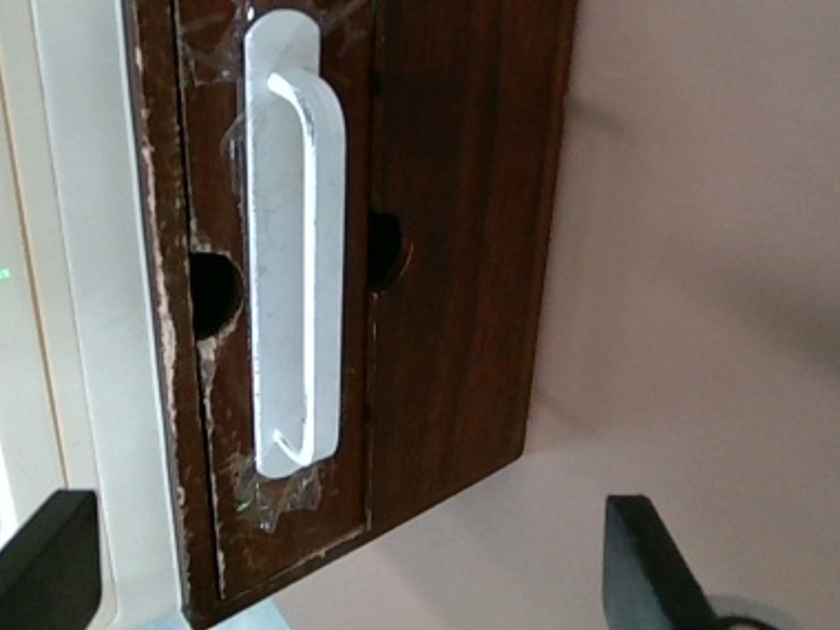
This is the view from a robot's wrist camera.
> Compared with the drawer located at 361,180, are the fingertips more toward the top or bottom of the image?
The fingertips are closer to the bottom edge than the drawer located at 361,180.
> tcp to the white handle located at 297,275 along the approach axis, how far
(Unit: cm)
17.7 centimeters or so.
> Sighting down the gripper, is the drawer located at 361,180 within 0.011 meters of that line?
No
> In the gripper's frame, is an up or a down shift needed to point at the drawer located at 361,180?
Go up.
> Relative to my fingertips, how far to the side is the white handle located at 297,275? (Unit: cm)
Maybe 3.1 centimeters to the left.
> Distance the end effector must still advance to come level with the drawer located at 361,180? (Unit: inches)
8.0 inches in the pointing direction.
